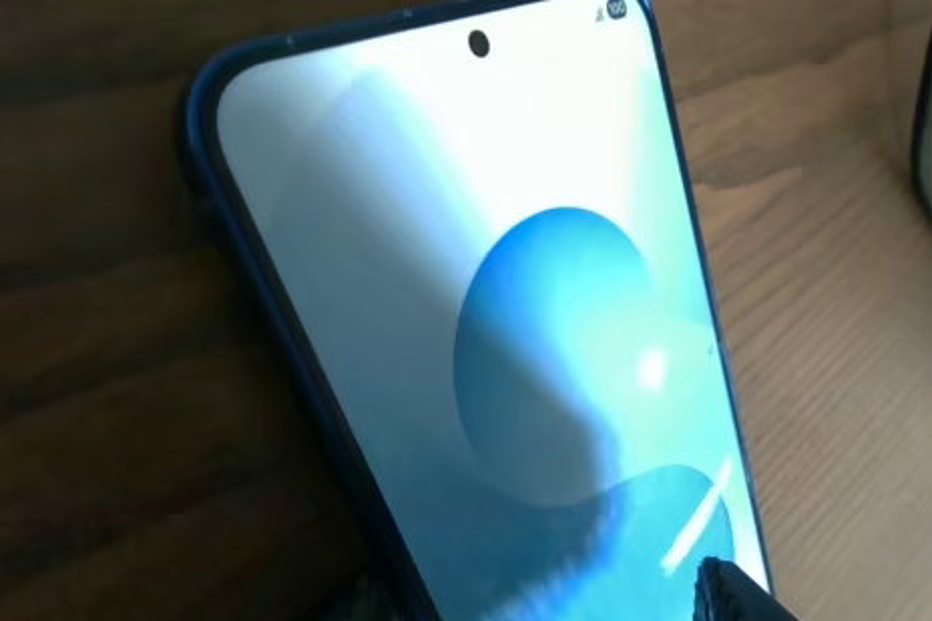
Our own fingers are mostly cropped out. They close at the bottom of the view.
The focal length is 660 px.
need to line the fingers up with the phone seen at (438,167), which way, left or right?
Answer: left
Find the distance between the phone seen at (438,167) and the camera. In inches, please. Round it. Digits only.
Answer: 3
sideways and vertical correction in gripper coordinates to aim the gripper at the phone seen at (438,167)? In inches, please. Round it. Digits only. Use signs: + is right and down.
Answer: (-1, -2)
